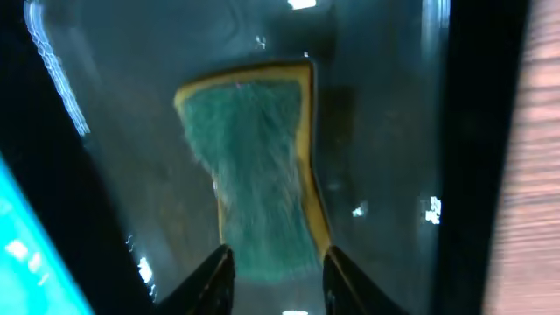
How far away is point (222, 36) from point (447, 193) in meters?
0.129

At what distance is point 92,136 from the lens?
0.462ft

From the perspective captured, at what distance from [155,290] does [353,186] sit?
14.2 centimetres

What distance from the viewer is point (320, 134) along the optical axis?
0.134m

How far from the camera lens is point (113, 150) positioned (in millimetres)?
143

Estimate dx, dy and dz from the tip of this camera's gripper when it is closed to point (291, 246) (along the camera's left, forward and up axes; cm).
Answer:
(-0.7, 3.0, -0.5)

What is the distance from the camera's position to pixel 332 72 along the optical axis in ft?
0.402

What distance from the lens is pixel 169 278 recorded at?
0.177 m

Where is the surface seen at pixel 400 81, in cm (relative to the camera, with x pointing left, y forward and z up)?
(-5.3, 12.2, 3.2)

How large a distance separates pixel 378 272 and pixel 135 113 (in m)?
0.157

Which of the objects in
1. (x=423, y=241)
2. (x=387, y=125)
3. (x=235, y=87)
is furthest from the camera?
(x=423, y=241)

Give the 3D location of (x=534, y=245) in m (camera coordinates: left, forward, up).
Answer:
(-0.142, 0.156, -0.049)

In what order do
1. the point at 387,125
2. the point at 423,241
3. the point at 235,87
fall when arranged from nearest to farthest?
the point at 235,87 < the point at 387,125 < the point at 423,241

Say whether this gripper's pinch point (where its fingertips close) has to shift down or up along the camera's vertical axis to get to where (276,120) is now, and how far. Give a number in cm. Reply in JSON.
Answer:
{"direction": "up", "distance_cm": 4.9}

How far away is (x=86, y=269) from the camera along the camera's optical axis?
0.145 meters

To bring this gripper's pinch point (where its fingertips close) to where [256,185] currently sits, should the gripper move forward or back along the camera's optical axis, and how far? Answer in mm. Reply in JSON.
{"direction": "forward", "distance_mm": 23}

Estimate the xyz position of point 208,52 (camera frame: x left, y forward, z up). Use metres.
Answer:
(0.030, 0.122, 0.045)

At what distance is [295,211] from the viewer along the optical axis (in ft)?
0.400

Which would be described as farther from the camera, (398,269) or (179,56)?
(398,269)

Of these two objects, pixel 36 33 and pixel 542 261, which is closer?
pixel 36 33

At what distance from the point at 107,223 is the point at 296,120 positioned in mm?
122

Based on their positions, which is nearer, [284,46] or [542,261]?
[284,46]

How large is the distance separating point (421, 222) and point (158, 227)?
14.4 centimetres

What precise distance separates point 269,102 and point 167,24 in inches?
2.22

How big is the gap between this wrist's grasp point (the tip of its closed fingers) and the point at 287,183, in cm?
3.4

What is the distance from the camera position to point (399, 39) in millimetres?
116

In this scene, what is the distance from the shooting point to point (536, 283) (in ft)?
0.544
